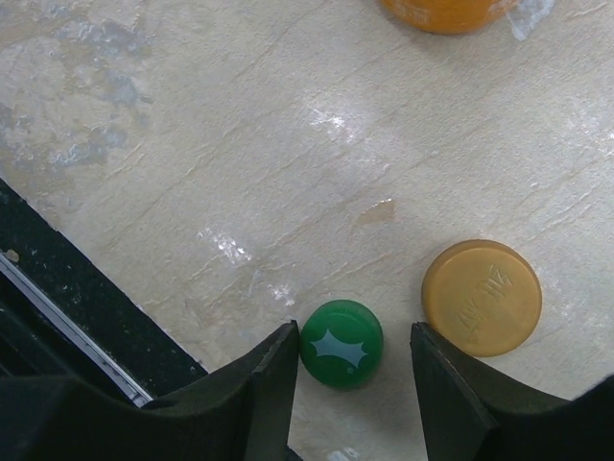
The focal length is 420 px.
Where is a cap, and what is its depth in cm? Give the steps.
Location: (341, 333)
Edge pixels: (342, 300), (342, 388)
Size in the image = 388 − 300 = 88 px
Actual size ≈ 3.1 cm
Depth = focal length × actual size ÷ size in the image = 420 × 3.1 ÷ 88 = 14.8 cm
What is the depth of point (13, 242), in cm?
18.0
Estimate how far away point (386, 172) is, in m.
0.154
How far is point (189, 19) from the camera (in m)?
0.160
